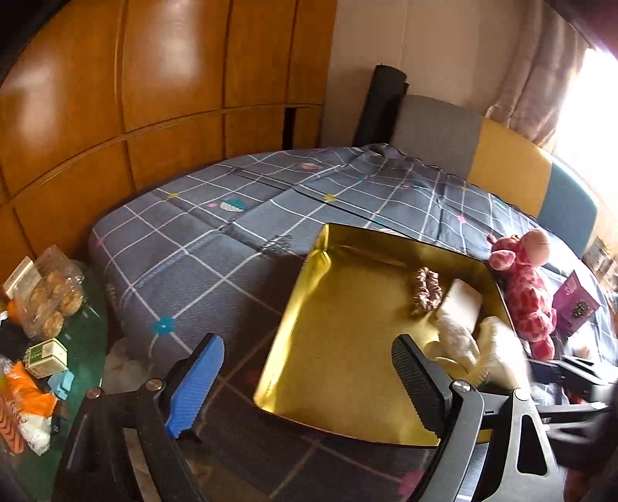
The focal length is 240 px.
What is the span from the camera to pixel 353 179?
2.004 ft

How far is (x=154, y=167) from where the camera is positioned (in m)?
0.567

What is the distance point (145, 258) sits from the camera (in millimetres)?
314

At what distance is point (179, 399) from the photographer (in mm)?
65

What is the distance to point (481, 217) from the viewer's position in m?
0.541

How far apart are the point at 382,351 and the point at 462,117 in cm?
101.6

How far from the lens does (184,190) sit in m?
0.496

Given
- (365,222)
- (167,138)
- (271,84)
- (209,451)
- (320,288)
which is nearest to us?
(209,451)

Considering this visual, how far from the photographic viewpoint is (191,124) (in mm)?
598

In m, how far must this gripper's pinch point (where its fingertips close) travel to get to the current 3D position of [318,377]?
0.111

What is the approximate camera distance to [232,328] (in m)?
0.250

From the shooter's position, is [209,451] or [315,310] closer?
[209,451]

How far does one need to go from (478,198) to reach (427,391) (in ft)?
2.577

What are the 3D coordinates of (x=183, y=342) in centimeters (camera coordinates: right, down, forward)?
(-13.5, 8.0, 22.5)

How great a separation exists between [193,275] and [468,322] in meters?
0.370

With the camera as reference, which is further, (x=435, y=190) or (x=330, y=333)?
(x=435, y=190)

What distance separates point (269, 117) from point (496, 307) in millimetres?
1048

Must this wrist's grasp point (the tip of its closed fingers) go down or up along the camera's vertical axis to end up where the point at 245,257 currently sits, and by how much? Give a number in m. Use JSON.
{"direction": "up", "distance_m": 0.052}

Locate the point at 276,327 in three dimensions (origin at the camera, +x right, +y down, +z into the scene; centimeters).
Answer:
(-3.4, 6.5, 25.9)

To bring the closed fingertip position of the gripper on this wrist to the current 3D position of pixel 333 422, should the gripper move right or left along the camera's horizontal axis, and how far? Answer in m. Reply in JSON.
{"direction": "right", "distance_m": 0.024}

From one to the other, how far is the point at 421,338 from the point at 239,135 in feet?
3.009

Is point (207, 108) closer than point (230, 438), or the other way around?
point (230, 438)

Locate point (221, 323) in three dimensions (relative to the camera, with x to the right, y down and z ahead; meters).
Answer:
(-0.097, 0.062, 0.252)

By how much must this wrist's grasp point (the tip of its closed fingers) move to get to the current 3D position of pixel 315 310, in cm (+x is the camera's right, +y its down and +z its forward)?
(1.0, 1.4, 14.8)

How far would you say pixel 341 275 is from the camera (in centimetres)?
32.8

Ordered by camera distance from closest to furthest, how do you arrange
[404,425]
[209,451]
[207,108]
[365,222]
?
1. [209,451]
2. [404,425]
3. [365,222]
4. [207,108]

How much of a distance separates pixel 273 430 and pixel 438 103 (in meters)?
1.171
